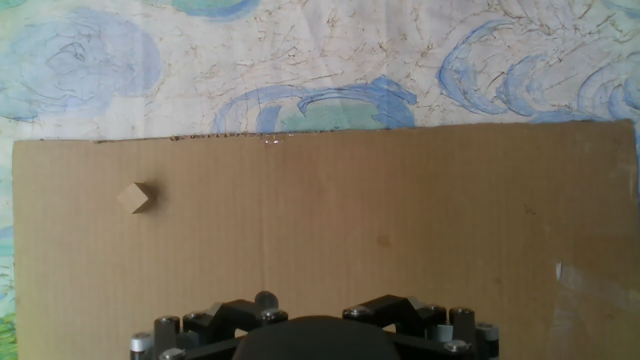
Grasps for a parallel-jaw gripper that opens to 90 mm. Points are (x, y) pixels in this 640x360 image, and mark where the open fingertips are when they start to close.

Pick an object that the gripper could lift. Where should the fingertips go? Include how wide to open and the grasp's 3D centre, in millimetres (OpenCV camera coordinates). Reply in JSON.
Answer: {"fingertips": [[122, 214], [158, 181]], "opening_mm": 44, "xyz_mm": [-166, 20, 412]}

